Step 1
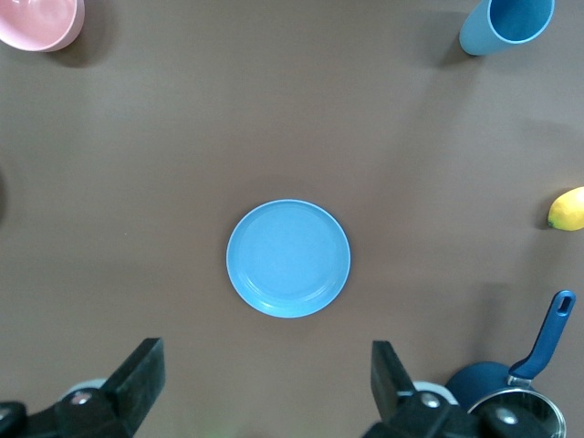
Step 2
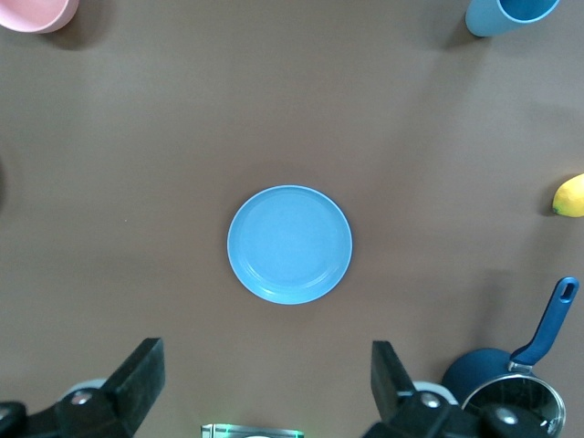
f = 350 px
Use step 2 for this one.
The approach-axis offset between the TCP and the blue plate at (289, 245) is 16 in.
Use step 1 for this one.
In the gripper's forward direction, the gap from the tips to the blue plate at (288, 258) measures 16 in.
